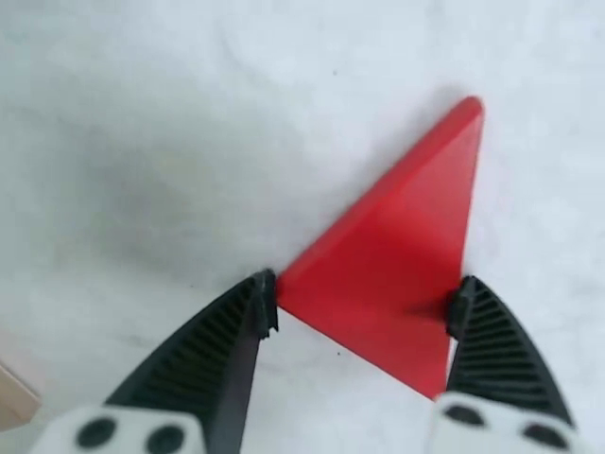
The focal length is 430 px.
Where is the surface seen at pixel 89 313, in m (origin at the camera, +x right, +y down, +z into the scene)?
(-0.068, 0.026, 0.129)

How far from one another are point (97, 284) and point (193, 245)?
0.108 feet

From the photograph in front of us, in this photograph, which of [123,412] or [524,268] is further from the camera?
[524,268]

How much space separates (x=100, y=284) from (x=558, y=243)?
0.412ft

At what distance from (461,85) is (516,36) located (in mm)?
13

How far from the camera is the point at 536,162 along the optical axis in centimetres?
9.9

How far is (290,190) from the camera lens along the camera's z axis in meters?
0.104

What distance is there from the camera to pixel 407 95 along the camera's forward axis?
91mm

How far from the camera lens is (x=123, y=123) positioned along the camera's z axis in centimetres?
9.7

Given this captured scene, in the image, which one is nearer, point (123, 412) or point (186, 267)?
point (123, 412)

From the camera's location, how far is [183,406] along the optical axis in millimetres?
82

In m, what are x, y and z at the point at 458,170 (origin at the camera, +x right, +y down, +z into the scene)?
(0.033, -0.013, 0.098)

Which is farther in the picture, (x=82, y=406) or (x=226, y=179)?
(x=82, y=406)

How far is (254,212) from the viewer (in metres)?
0.108

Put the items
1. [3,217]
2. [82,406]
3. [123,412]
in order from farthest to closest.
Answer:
1. [82,406]
2. [3,217]
3. [123,412]

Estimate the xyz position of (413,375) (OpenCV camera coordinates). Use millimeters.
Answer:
(31, 46, 132)

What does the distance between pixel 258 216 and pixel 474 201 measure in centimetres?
5.4

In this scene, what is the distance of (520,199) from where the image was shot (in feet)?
0.341

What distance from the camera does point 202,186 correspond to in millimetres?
105

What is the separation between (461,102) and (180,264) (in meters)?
0.082

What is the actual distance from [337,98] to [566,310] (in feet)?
0.297

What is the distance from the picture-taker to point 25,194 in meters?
0.108

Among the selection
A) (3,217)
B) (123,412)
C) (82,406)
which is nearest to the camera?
(123,412)
